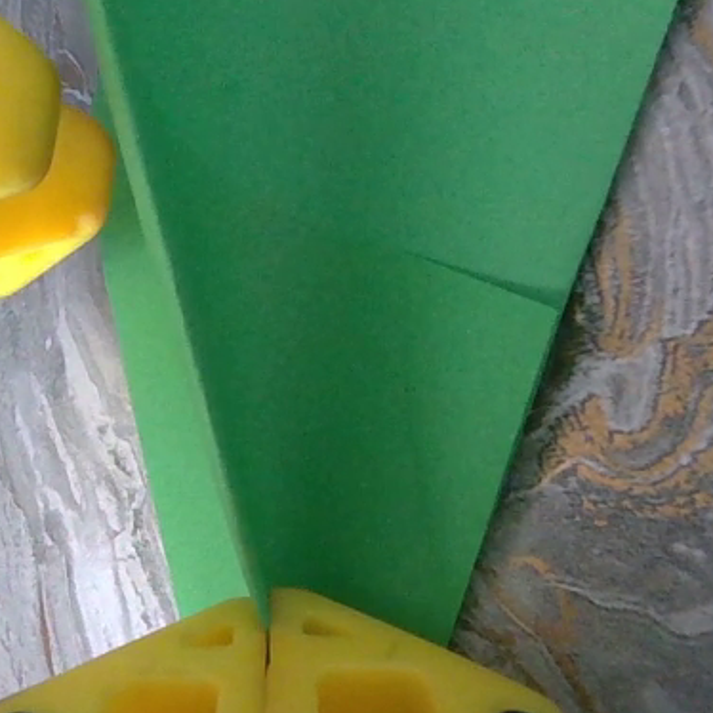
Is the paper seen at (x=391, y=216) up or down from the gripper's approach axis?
up
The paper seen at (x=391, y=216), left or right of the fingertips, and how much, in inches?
right 0.6
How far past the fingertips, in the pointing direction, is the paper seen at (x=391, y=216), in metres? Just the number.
0.017
